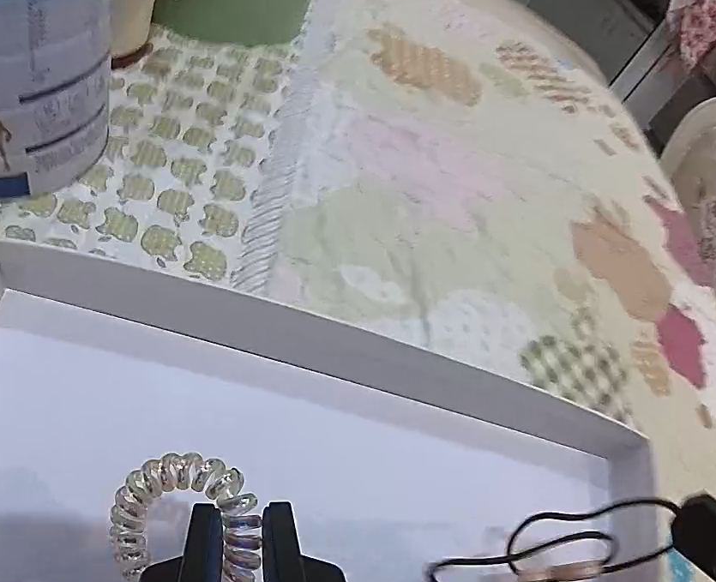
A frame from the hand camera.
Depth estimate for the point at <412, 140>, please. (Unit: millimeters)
~357mm
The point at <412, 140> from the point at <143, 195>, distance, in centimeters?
~19.1cm
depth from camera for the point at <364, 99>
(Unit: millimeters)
~364mm
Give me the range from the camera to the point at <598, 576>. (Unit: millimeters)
~231mm
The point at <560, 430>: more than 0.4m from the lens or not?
no
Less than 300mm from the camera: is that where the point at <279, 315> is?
yes
